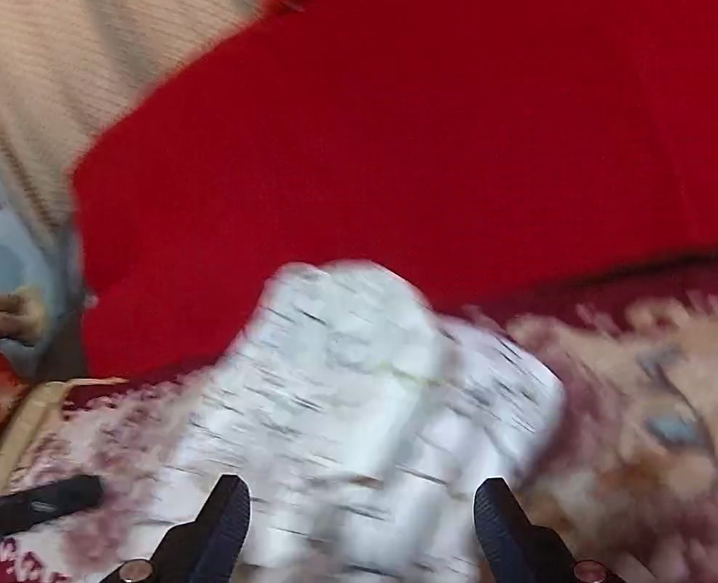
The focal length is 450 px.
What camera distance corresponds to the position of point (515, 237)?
0.45 meters

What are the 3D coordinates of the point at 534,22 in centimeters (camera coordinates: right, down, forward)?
(20.1, -32.4, 43.2)

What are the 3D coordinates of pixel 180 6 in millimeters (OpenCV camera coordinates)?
(-401, -683, 841)

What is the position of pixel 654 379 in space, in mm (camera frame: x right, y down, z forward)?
(202, 52, 257)

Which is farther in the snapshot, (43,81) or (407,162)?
(43,81)

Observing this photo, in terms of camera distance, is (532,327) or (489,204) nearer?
(532,327)

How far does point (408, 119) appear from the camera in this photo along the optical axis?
518mm

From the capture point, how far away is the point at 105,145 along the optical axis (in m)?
0.88

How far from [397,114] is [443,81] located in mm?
70

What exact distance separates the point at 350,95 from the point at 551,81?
25.5cm

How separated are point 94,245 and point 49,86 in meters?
0.59

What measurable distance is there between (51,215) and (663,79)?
1.63 meters

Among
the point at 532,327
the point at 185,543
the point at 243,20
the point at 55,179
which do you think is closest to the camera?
the point at 185,543

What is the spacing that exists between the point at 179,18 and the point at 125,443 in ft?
3.02

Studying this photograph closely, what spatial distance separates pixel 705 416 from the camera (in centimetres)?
21.2

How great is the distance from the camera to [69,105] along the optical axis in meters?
1.02

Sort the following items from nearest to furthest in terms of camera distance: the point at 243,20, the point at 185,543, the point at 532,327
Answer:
the point at 185,543 < the point at 532,327 < the point at 243,20

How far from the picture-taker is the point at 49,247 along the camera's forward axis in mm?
1277

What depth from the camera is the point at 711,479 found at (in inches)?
7.02

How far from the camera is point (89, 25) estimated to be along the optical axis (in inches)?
34.42

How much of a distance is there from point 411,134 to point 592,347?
32.6cm

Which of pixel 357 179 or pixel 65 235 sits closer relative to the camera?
pixel 357 179

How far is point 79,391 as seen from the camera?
0.85 meters
